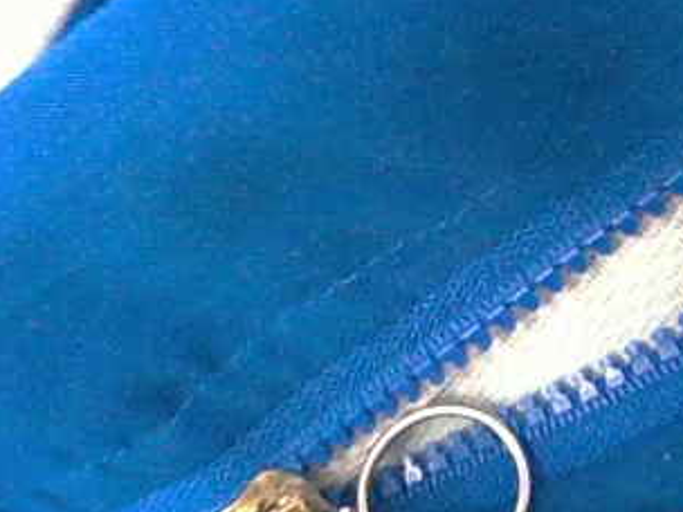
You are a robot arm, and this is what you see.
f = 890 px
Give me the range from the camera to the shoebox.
I can't find the shoebox in this picture.
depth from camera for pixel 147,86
0.086m from the camera.
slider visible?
Yes.
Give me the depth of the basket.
I can't spot any basket.
